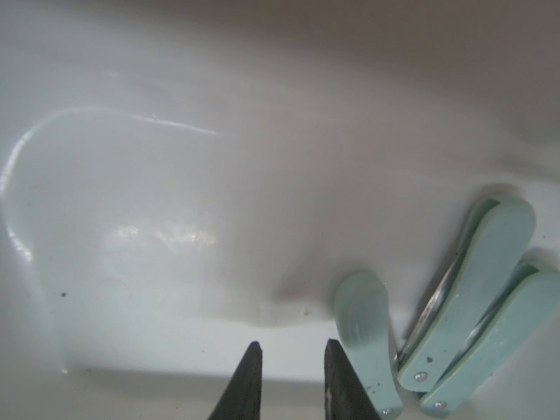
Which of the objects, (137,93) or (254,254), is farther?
(254,254)

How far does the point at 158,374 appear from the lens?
11.6 centimetres

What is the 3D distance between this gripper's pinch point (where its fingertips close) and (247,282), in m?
0.029

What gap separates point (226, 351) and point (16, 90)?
0.121 m

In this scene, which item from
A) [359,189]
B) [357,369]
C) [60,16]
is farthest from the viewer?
[357,369]

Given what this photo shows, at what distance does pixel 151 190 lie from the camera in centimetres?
8.0

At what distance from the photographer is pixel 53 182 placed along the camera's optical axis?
75 millimetres

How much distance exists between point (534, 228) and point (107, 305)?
0.586ft

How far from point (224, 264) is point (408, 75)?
0.091 metres

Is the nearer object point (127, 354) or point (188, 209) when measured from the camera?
point (188, 209)

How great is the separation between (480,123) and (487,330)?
96 mm

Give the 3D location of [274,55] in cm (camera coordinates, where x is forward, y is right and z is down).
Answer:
(7.0, -0.2, -4.2)

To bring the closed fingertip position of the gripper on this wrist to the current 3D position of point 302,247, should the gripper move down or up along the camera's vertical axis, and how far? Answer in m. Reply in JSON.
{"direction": "up", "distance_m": 0.038}

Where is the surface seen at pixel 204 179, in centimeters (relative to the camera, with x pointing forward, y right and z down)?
(8.1, -2.6, -1.0)

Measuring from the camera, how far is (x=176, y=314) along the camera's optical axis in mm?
103

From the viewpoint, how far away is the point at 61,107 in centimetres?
6.7

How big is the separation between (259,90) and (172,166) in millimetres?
37

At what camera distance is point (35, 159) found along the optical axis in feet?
0.236

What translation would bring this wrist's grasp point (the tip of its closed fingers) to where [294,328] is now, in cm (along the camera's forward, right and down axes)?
(2.1, 0.6, 0.1)

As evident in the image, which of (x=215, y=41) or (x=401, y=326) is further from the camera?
(x=401, y=326)

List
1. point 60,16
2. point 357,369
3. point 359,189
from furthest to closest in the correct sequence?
1. point 357,369
2. point 359,189
3. point 60,16

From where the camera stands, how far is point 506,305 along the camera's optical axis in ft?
0.371

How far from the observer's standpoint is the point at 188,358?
0.114 metres

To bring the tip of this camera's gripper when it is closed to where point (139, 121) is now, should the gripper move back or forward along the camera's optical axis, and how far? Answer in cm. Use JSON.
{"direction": "back", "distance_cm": 2.2}

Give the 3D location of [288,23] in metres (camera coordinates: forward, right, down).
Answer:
(0.068, 0.002, -0.049)

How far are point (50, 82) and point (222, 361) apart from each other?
0.406ft

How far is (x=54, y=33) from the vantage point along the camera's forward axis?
6.1 cm
